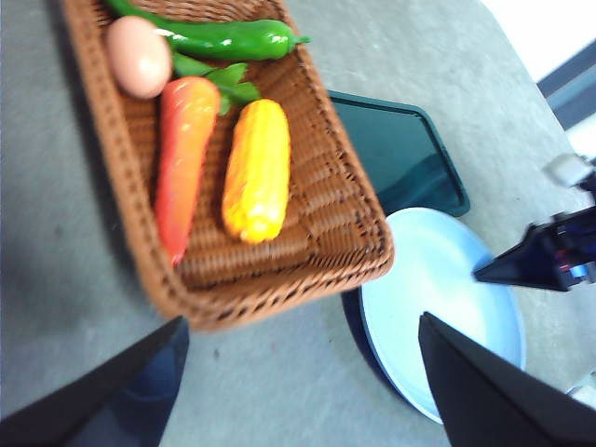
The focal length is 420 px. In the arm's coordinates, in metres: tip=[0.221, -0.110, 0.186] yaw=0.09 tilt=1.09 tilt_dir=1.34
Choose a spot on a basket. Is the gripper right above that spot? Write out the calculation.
Basket: pixel (113, 150)
Spot straight below the gripper: (150, 435)
Gap right in the image ≈ -0.068 m
Gap up in the image ≈ 0.127 m
Image right, in the arm's axes = (cos(yaw), sin(yaw)) = (cos(0.09), sin(0.09)) = (0.996, 0.090)
Image up, in the arm's axes = (-sin(yaw), cos(yaw)) = (-0.090, 0.996)
Move = gap right × image right + gap up × image up = -0.068 × (0.996, 0.090) + 0.127 × (-0.090, 0.996) = (-0.079, 0.120) m
New position = tip + move = (0.221, -0.110) + (-0.079, 0.120) = (0.142, 0.010) m
Length of the move = √((-0.079)² + 0.120²) = 0.144 m
Lined up (within 0.02 m)? 0.144 ≥ 0.02, so no
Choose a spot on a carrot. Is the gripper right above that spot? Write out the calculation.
Carrot: pixel (182, 154)
Spot straight below the gripper: (150, 435)
Gap right in the image ≈ -0.028 m (measured in the arm's xy plane; from this camera angle, the point appears right of the landing spot)
Gap up in the image ≈ 0.163 m
Image right, in the arm's axes = (cos(yaw), sin(yaw)) = (cos(0.09), sin(0.09)) = (0.996, 0.090)
Image up, in the arm's axes = (-sin(yaw), cos(yaw)) = (-0.090, 0.996)
Move = gap right × image right + gap up × image up = -0.028 × (0.996, 0.090) + 0.163 × (-0.090, 0.996) = (-0.043, 0.160) m
New position = tip + move = (0.221, -0.110) + (-0.043, 0.160) = (0.178, 0.050) m
Length of the move = √((-0.043)² + 0.160²) = 0.166 m
Lined up (within 0.02 m)? 0.166 ≥ 0.02, so no
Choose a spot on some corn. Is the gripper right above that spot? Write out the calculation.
Corn: pixel (256, 169)
Spot straight below the gripper: (150, 435)
Gap right in the image ≈ 0.022 m
Gap up in the image ≈ 0.162 m
Image right, in the arm's axes = (cos(yaw), sin(yaw)) = (cos(0.09), sin(0.09)) = (0.996, 0.090)
Image up, in the arm's axes = (-sin(yaw), cos(yaw)) = (-0.090, 0.996)
Move = gap right × image right + gap up × image up = 0.022 × (0.996, 0.090) + 0.162 × (-0.090, 0.996) = (0.007, 0.163) m
New position = tip + move = (0.221, -0.110) + (0.007, 0.163) = (0.228, 0.053) m
Length of the move = √(0.007² + 0.163²) = 0.163 m
Lined up (within 0.02 m)? 0.163 ≥ 0.02, so no
